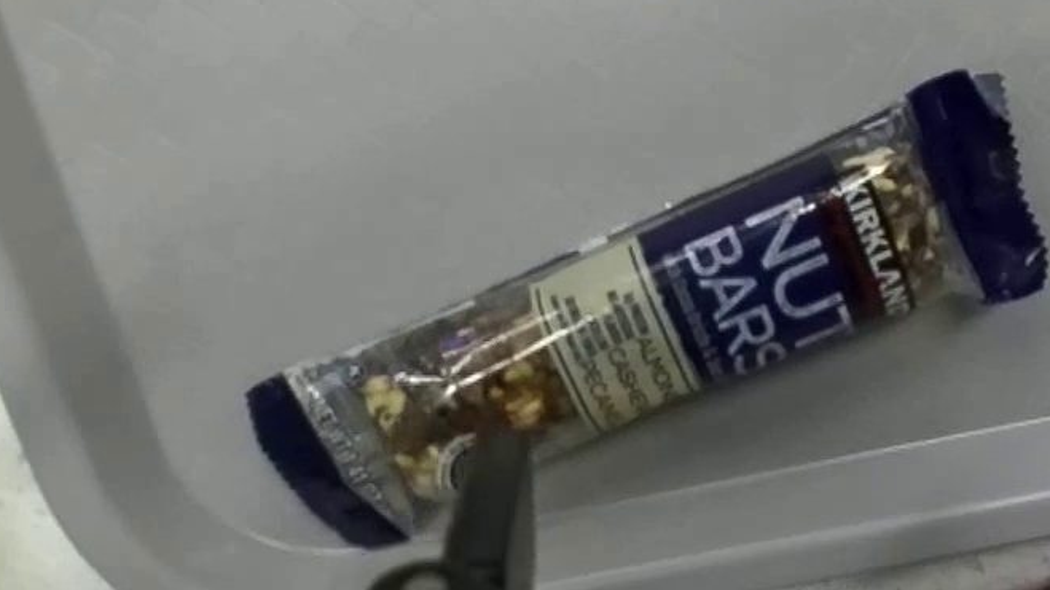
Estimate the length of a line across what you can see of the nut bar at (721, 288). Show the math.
True span ≈ 16.1 cm
Edge pixels: (272, 464), (1019, 172)
Span in the image = √((1019 - 272)² + (464 - 172)²) = 802 px
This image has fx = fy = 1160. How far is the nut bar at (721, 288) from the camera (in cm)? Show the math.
Depth = focal length · true span / span in the image = 1160 · 16.1 / 802 = 23.3 cm
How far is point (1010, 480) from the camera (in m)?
0.25
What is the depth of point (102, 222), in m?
0.23
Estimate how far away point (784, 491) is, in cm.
25.6
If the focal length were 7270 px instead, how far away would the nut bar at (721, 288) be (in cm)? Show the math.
Depth = focal length · true span / span in the image = 7270 · 16.1 / 802 = 145.9 cm
